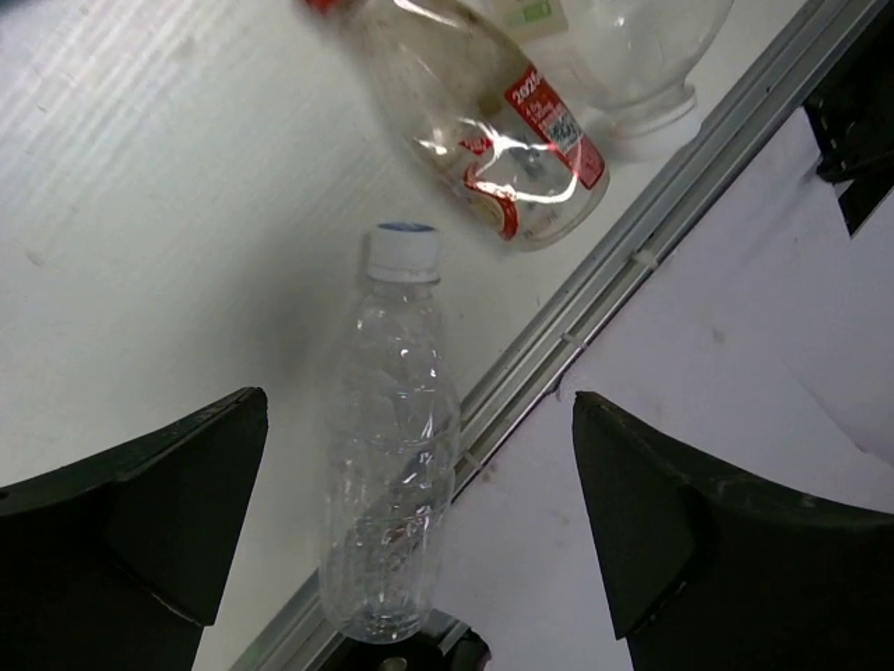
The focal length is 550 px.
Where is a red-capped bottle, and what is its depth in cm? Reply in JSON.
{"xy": [510, 119], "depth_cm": 22.5}
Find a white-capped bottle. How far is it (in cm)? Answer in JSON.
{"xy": [391, 462], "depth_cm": 30.9}
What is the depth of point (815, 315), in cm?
39.5
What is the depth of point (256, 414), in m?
0.144
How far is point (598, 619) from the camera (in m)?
0.427
